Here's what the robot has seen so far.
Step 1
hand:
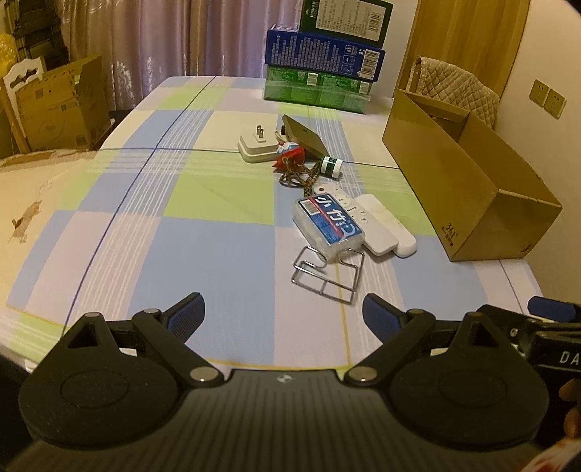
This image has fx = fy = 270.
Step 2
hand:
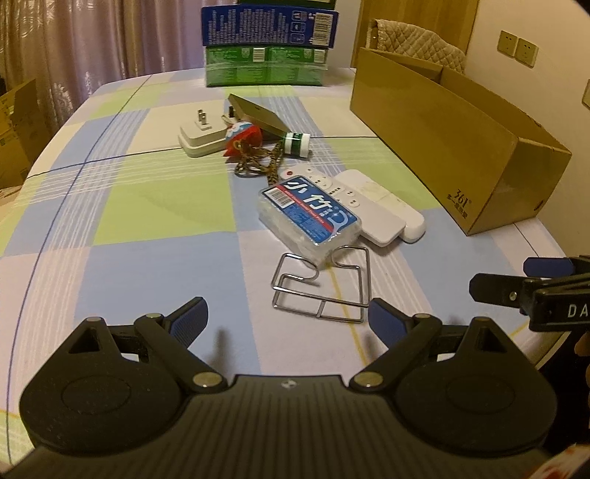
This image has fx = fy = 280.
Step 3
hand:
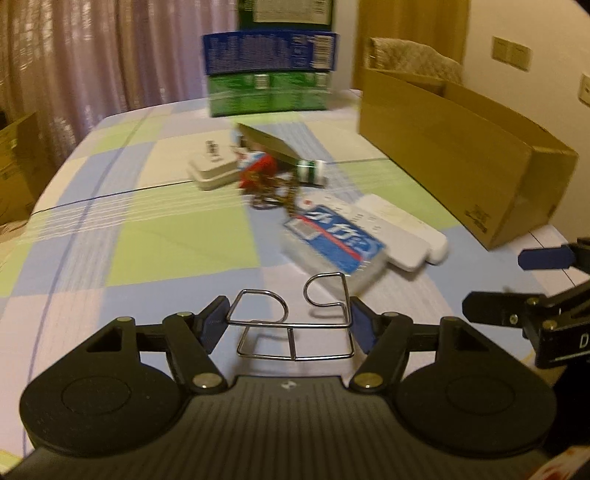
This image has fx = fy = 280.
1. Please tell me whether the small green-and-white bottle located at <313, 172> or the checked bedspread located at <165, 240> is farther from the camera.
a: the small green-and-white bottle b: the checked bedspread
a
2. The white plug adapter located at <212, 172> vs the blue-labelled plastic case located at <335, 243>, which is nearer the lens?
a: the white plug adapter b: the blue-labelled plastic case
b
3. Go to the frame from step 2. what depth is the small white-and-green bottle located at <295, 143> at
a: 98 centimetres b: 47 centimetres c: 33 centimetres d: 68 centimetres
c
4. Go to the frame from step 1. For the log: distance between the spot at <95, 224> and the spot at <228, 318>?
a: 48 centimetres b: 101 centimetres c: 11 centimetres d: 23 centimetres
d
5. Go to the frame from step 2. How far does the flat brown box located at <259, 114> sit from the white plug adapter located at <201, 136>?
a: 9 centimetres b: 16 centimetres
a
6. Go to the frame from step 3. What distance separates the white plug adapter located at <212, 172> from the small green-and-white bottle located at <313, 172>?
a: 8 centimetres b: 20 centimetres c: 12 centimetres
c
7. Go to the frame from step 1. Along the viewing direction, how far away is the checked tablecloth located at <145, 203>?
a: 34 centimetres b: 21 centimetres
a
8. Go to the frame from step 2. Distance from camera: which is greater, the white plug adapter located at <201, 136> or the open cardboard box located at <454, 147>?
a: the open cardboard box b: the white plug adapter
b
